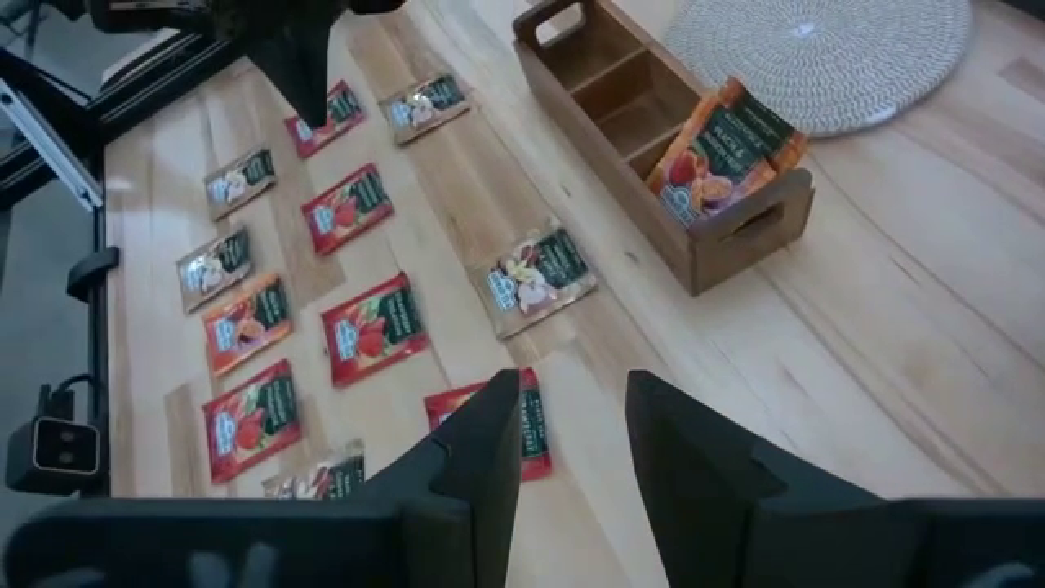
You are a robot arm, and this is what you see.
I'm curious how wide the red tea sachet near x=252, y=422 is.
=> 0.072 m
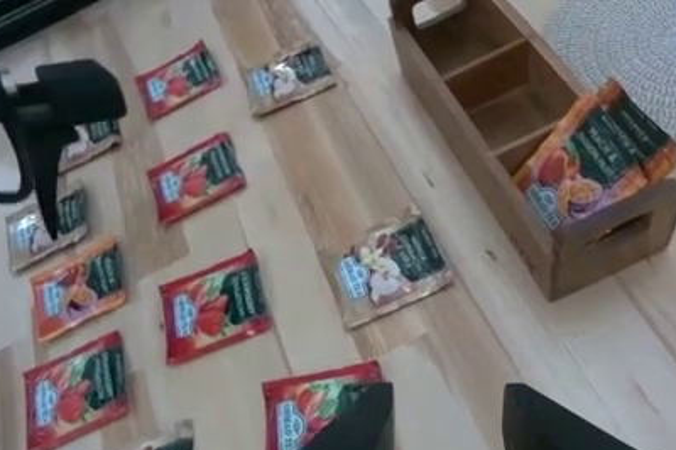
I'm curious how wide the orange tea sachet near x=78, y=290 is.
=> 0.076 m
